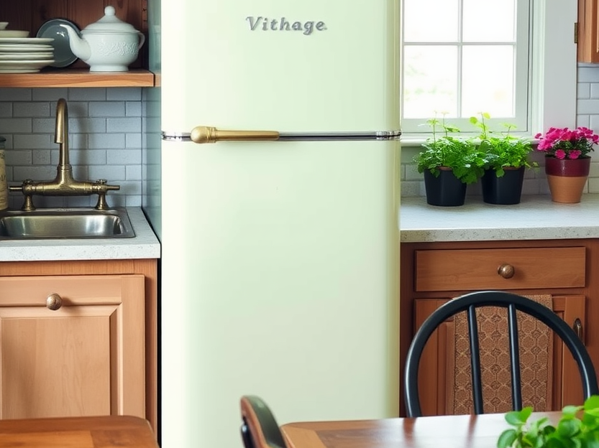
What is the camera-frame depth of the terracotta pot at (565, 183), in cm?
363.5
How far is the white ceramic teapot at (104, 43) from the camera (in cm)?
338.7
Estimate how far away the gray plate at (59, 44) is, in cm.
358.0
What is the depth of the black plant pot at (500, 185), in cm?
357.0
